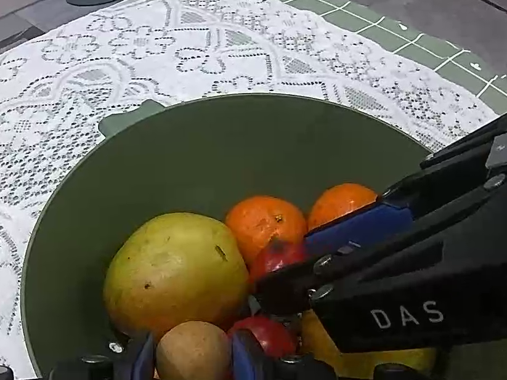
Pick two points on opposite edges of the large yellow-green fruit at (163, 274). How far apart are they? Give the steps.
True size ≈ 6.5 cm
Edge pixels: (102, 284), (244, 262)
Size in pixels = √((244 - 102)² + (284 - 262)²) = 144 px
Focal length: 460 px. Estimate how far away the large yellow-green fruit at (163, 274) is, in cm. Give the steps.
Distance = focal length × true size / size in pixels = 460 × 6.5 / 144 = 20.8 cm
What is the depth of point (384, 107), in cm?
34.7
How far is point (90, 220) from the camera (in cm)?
20.3
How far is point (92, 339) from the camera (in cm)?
19.2
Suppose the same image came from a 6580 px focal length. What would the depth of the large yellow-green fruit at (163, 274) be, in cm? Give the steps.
Distance = focal length × true size / size in pixels = 6580 × 6.5 / 144 = 297.0 cm
